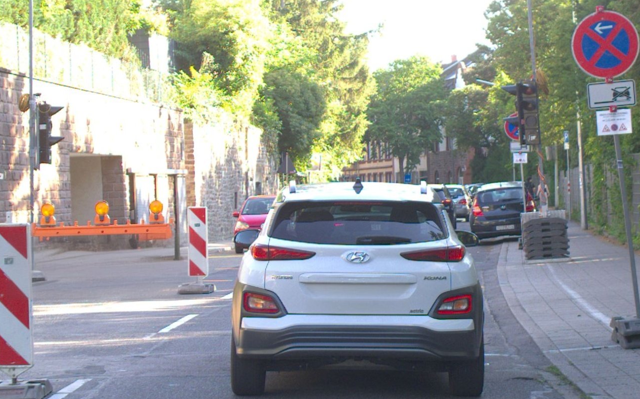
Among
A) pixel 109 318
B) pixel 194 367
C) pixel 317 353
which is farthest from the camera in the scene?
pixel 109 318

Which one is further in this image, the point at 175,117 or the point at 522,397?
the point at 175,117

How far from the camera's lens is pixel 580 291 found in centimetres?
2216

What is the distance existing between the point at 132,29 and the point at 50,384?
34401 mm

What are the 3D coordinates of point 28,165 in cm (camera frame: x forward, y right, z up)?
(3216, -550, 63)

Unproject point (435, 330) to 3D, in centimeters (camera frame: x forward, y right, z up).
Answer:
(1144, 77, -87)

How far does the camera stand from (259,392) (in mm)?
11801

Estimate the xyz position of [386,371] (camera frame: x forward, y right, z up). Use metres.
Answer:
(12.30, 0.48, -1.23)

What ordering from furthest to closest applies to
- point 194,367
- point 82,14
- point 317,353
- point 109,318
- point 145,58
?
point 145,58 > point 82,14 > point 109,318 > point 194,367 > point 317,353

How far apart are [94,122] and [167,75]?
1430cm

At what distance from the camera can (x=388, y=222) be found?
1165cm

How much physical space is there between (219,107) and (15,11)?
17089 mm

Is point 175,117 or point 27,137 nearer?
point 27,137

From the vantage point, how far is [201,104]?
51.5 meters

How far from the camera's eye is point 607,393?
12491mm

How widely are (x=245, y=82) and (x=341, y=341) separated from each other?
44.8 m

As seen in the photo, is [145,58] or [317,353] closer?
[317,353]

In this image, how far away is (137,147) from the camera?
136ft

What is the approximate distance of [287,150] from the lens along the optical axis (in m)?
66.1

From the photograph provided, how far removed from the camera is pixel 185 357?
15049 mm

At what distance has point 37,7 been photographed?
37026 mm

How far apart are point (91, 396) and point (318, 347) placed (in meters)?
2.03

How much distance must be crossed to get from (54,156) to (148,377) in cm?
1857
